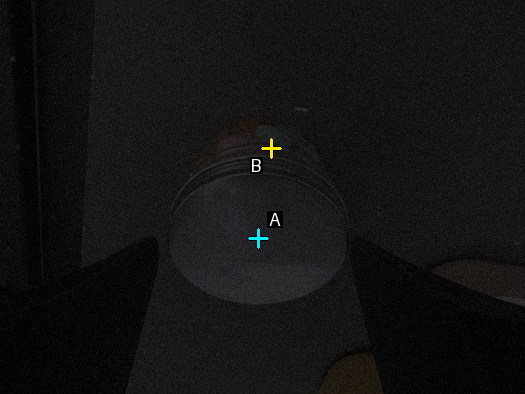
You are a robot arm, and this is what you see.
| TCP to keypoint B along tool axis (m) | 0.034 |
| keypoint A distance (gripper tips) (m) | 0.007 |
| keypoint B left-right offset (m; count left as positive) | -0.008 |
